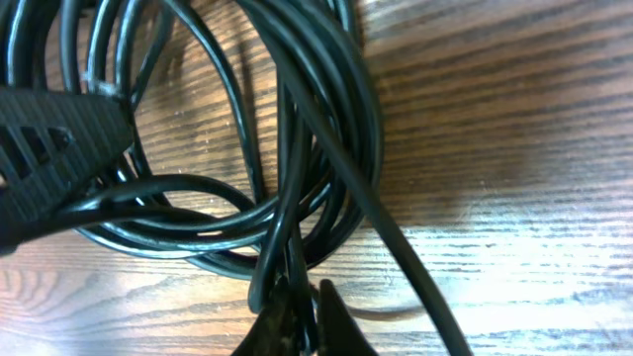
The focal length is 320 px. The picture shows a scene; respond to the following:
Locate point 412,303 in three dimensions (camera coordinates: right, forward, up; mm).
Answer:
(35, 114, -45)

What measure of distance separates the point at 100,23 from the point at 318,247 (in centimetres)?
9.3

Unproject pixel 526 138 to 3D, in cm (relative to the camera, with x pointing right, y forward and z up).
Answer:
(5.4, 8.0, 0.9)

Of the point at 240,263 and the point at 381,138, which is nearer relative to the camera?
the point at 381,138

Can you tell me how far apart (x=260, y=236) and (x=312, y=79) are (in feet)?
0.159

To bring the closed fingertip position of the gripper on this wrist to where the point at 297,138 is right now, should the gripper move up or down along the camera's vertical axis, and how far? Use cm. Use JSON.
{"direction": "up", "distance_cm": 4.5}

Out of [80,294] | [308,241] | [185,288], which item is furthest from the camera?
[80,294]

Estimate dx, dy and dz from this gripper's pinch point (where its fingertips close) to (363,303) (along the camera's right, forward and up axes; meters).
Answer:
(0.019, 0.028, -0.014)

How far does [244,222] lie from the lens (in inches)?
3.95

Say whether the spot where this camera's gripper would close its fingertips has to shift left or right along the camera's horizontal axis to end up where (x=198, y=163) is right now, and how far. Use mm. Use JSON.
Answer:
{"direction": "left", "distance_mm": 46}

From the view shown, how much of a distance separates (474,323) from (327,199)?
0.066 meters

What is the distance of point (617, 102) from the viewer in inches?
2.78

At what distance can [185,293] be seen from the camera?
0.171 metres

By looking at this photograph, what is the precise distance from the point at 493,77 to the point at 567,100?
0.055 feet

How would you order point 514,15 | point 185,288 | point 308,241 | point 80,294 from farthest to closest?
point 80,294
point 185,288
point 308,241
point 514,15

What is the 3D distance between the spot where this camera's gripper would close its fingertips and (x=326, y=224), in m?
0.021

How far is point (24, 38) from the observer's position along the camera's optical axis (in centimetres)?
9.2

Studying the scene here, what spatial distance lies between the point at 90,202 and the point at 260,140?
5.3 centimetres

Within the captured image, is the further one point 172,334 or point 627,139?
point 172,334

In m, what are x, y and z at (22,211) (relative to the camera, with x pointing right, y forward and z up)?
(-0.070, 0.076, -0.008)

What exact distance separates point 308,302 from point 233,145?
0.063 m

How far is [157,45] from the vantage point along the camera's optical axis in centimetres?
11.1

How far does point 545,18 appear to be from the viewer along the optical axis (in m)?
0.070

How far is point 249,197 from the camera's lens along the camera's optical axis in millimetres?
125

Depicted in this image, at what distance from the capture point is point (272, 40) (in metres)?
0.085

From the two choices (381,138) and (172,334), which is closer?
(381,138)

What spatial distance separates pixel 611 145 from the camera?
0.243 ft
